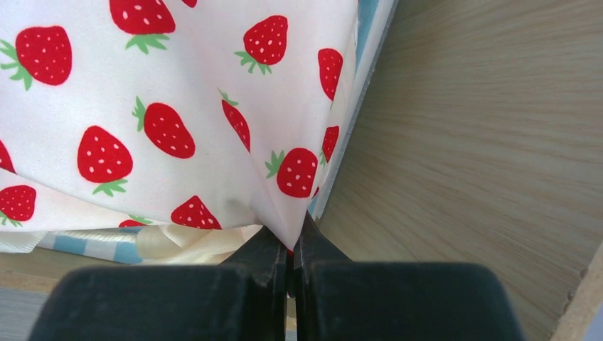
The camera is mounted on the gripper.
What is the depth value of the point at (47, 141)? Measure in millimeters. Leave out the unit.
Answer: 95
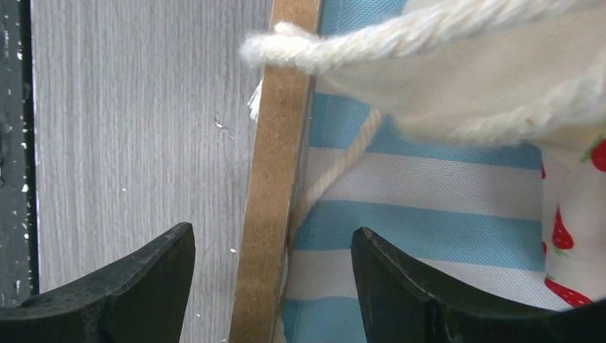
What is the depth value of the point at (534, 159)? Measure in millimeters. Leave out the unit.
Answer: 153
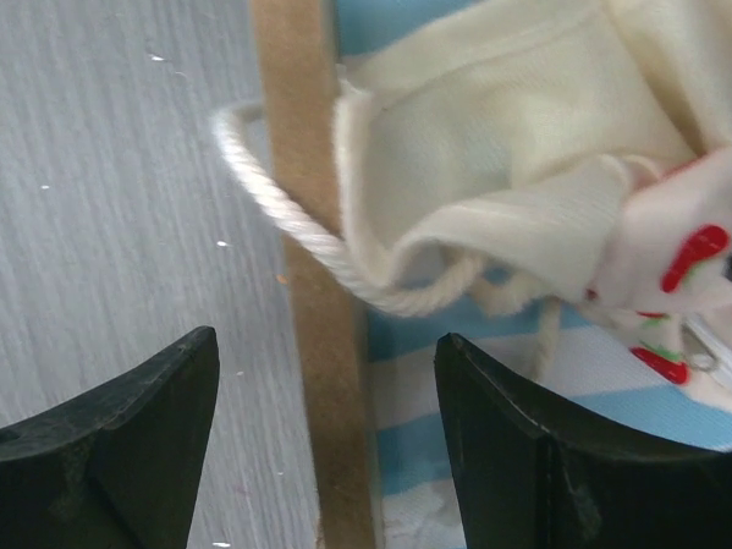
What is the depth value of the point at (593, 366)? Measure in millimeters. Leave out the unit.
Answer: 146
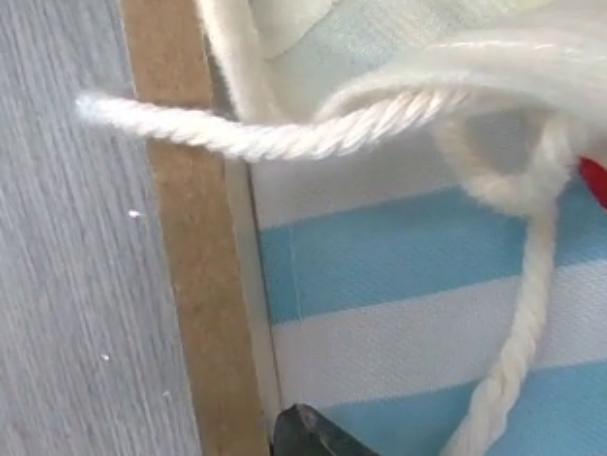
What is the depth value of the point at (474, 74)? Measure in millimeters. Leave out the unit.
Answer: 122
